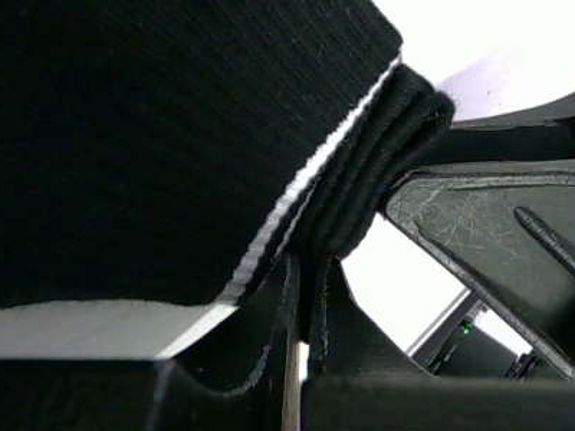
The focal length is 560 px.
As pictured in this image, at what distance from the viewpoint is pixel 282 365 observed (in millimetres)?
77

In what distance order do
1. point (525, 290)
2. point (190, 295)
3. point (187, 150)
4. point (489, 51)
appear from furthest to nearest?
point (489, 51)
point (525, 290)
point (190, 295)
point (187, 150)

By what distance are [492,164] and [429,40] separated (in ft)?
0.144

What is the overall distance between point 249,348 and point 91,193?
0.036 m

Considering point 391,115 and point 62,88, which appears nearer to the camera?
point 62,88

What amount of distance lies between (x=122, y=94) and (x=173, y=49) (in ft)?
0.036

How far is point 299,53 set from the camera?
112 mm

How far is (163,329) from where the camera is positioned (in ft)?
0.422

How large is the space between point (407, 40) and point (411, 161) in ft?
0.106

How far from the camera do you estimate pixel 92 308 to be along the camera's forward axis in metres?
0.110

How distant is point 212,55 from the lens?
0.097m

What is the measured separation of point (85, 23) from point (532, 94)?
0.274 metres

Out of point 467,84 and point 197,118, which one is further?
point 467,84

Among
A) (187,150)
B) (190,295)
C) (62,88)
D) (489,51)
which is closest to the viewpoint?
(62,88)

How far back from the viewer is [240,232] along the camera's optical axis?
12.3 cm

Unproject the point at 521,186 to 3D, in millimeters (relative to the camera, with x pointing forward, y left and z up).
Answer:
(134, -58, 7)

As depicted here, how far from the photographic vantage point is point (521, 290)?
150 mm

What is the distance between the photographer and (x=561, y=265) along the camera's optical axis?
0.147 metres

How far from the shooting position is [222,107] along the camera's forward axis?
0.340ft

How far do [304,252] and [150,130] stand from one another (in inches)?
2.29

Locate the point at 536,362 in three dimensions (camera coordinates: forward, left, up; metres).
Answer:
(0.484, -0.221, -0.131)

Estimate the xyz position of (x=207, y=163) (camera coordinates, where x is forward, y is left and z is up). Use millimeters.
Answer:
(107, 15, 10)

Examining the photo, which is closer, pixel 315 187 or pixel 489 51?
pixel 315 187
